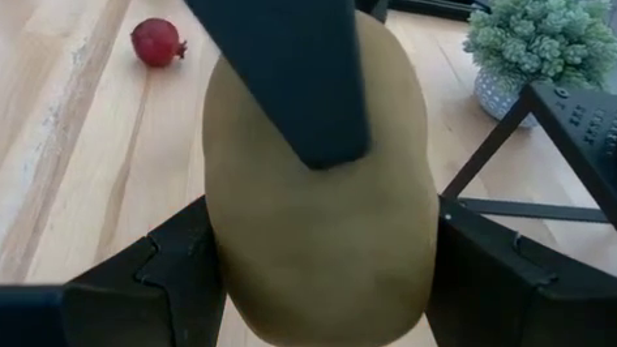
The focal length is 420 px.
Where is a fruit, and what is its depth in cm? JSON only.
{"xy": [157, 45], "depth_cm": 42.1}
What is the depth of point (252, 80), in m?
0.068
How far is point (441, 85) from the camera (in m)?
0.526
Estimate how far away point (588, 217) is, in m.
0.408
